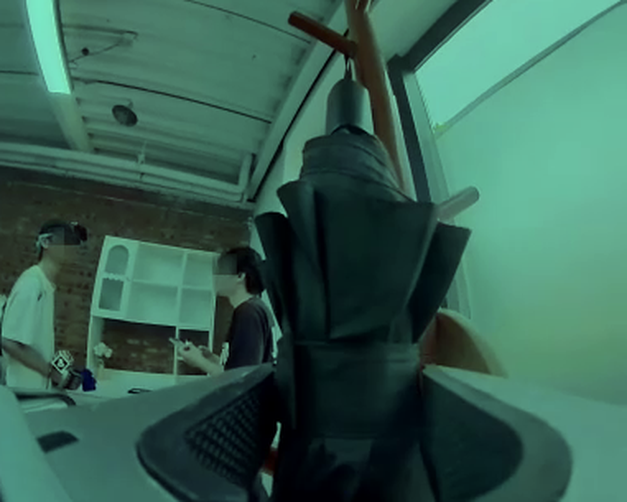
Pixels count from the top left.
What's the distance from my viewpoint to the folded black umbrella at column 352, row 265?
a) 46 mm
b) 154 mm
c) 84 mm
c)
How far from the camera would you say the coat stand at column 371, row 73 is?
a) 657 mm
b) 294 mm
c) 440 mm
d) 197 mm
d)
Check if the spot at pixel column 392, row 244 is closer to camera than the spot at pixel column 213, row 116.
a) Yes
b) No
a)
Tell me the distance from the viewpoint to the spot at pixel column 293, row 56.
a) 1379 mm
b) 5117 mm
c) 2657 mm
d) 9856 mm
a)
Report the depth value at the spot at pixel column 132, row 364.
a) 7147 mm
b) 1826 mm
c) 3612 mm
b)
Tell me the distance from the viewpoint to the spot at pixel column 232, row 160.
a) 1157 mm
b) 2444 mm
b)
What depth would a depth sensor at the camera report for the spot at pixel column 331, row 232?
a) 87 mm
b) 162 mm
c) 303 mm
a)
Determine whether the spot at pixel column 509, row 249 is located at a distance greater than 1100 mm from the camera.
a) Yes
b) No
b)
